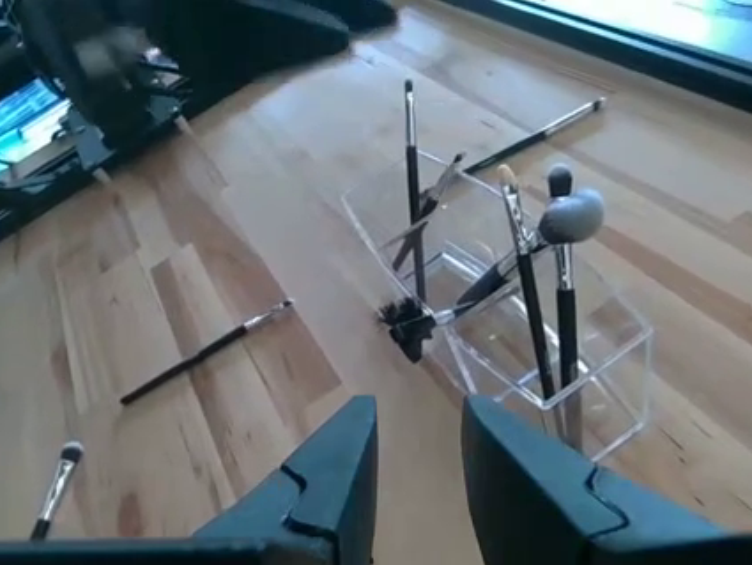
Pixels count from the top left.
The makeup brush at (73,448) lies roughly 36.9 cm from the fingertips.
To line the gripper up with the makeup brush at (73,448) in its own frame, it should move 22.0 cm to the left and 16.9 cm down.
